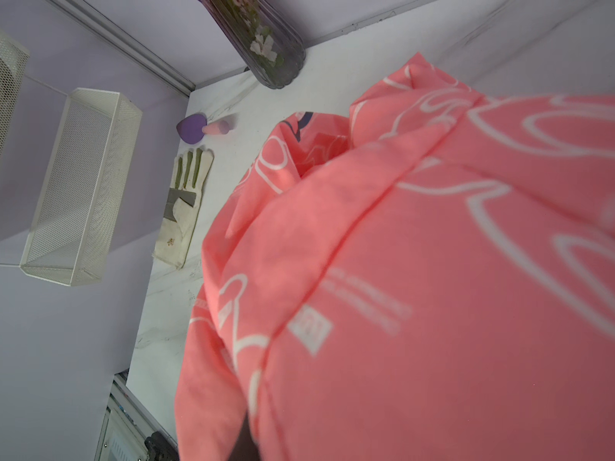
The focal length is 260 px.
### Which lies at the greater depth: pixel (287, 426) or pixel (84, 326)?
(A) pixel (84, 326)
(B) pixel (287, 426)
A

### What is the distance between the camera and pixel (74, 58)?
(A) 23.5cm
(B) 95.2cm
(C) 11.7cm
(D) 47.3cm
D

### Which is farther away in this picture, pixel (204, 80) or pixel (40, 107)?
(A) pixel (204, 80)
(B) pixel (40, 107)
A

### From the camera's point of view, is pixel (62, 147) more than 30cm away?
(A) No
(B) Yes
B

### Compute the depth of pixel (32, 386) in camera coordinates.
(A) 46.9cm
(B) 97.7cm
A

